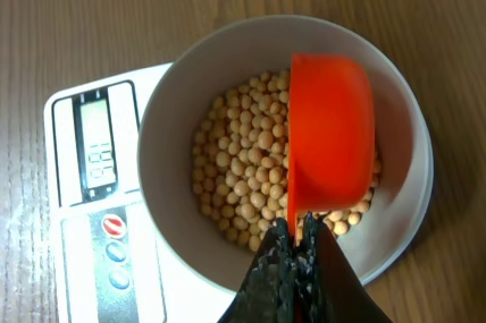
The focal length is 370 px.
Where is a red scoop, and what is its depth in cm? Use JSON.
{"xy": [329, 103], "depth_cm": 12.4}
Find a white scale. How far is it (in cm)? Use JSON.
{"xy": [127, 286], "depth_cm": 19.8}
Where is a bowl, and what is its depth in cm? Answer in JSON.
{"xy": [249, 48], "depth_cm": 17.8}
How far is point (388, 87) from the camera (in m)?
0.16
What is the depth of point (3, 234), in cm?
22.4
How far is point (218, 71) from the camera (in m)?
0.18
